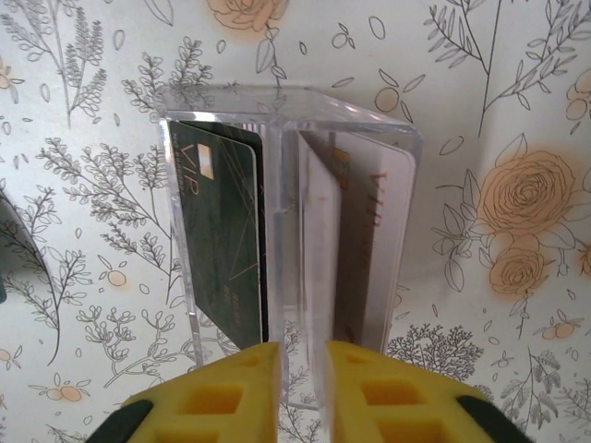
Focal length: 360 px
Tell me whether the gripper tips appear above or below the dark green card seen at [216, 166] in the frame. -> below
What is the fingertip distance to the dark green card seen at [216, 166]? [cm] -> 6.1
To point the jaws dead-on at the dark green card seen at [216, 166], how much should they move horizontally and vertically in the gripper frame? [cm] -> left 2.6, up 4.0
